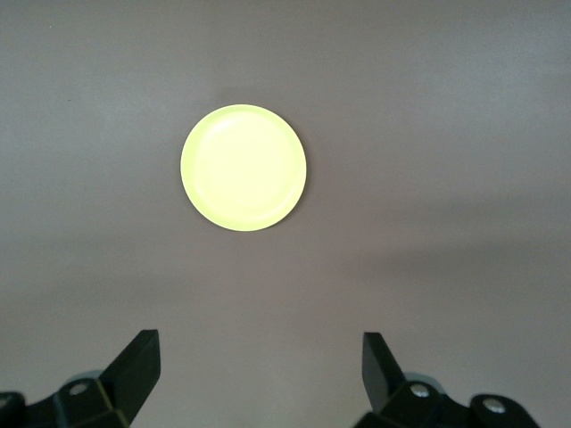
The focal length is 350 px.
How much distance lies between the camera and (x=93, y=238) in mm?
559

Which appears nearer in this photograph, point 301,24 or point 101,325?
point 301,24

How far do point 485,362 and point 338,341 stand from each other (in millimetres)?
250

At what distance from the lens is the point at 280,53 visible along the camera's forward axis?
0.490 metres

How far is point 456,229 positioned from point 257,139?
334 mm

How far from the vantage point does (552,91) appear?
0.485m

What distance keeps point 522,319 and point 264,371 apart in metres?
0.435

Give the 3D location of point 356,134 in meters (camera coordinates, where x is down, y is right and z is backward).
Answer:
(-0.120, 0.101, -0.509)

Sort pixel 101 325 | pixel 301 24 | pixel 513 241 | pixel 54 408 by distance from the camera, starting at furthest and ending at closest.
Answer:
pixel 101 325 → pixel 513 241 → pixel 301 24 → pixel 54 408

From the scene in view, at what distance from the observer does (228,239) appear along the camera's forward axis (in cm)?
55.0

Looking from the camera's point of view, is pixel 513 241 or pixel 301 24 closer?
pixel 301 24

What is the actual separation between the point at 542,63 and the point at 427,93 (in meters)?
0.160

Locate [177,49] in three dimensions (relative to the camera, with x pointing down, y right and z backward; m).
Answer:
(-0.240, -0.158, -0.495)

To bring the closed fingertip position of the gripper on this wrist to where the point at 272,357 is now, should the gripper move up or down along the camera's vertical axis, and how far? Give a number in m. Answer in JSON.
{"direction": "down", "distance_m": 0.183}

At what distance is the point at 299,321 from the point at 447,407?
1.598 feet

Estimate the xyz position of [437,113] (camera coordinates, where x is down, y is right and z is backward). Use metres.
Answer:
(-0.148, 0.217, -0.498)

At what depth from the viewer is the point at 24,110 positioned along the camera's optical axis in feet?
1.710

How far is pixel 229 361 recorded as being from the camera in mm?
594

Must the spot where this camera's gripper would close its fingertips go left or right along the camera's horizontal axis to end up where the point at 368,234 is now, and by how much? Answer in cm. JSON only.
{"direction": "right", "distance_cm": 13.7}

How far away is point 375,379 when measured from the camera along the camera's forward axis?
0.127 metres

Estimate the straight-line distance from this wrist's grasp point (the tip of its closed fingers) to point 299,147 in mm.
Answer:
371

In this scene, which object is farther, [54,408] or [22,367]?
[22,367]

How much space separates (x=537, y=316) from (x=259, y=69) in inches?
23.03

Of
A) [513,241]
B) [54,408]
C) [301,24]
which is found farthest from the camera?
[513,241]

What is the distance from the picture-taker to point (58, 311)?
588 mm

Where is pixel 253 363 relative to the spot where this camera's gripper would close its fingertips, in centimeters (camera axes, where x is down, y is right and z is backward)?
(19.5, -4.8, -42.9)

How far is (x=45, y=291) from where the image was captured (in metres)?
0.581
